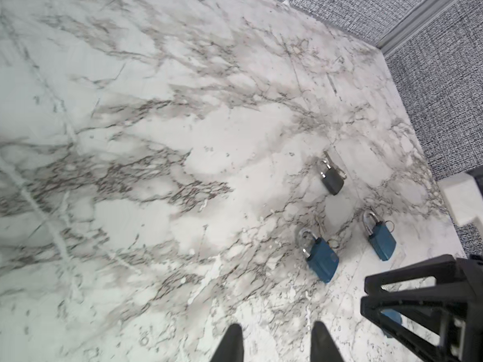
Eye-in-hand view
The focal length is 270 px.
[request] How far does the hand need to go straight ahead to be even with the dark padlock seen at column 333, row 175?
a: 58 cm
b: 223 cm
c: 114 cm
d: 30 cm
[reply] d
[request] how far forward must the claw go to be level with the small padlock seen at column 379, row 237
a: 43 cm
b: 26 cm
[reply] b
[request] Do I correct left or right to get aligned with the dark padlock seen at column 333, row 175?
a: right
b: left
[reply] a
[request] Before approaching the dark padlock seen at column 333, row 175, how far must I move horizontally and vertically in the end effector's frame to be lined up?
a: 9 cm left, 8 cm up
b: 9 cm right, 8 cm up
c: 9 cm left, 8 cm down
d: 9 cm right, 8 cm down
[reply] d
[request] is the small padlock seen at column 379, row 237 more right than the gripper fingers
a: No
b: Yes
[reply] b
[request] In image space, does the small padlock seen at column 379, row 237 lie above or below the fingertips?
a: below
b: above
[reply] b
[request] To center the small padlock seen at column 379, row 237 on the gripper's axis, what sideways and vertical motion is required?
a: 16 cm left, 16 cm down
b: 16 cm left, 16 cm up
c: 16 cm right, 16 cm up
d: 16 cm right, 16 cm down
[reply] d
